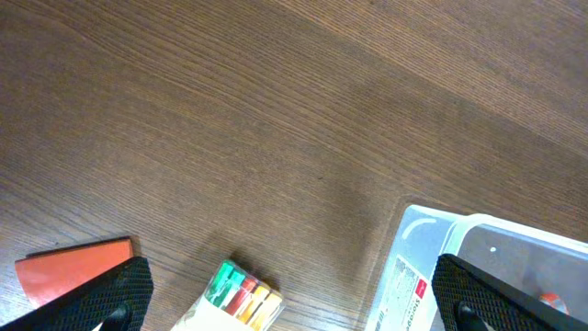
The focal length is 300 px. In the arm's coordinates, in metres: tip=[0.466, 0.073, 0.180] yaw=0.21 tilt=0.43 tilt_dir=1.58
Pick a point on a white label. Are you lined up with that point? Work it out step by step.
White label: pixel (401, 309)
Where the gripper would land: (275, 194)
Gap right in the picture ~ 0.099 m
Gap up in the picture ~ -0.084 m
Picture right, in the arm's axes = (cos(yaw), sin(yaw)) = (cos(0.21), sin(0.21)) = (0.978, 0.208)
Picture up, in the arm's axes = (-sin(yaw), cos(yaw)) = (-0.208, 0.978)
Move = gap right * picture right + gap up * picture up = 0.099 * (0.978, 0.208) + (-0.084) * (-0.208, 0.978) = (0.114, -0.062) m
Target = tip + move = (0.466, 0.073) + (0.114, -0.062) = (0.580, 0.011) m
Length of the move = sqrt(0.114**2 + (-0.062)**2) = 0.130 m
Lined up (within 0.02 m)? 0.130 >= 0.02, so no
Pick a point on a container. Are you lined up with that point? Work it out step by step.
Container: pixel (531, 257)
Where the gripper would land: (275, 194)
Gap right in the picture ~ 0.273 m
Gap up in the picture ~ -0.069 m
Picture right, in the arm's axes = (cos(yaw), sin(yaw)) = (cos(0.21), sin(0.21)) = (0.978, 0.208)
Picture up, in the arm's axes = (-sin(yaw), cos(yaw)) = (-0.208, 0.978)
Move = gap right * picture right + gap up * picture up = 0.273 * (0.978, 0.208) + (-0.069) * (-0.208, 0.978) = (0.281, -0.011) m
Target = tip + move = (0.466, 0.073) + (0.281, -0.011) = (0.747, 0.062) m
Length of the move = sqrt(0.281**2 + (-0.011)**2) = 0.281 m
Lined up (within 0.02 m)? 0.281 >= 0.02, so no
